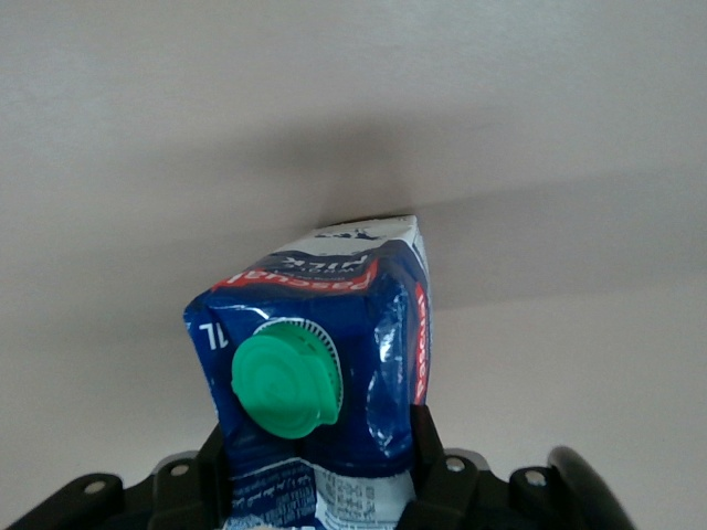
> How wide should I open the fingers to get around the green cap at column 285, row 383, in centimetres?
2.8 centimetres
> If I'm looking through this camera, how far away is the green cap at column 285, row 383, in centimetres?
10.7 centimetres
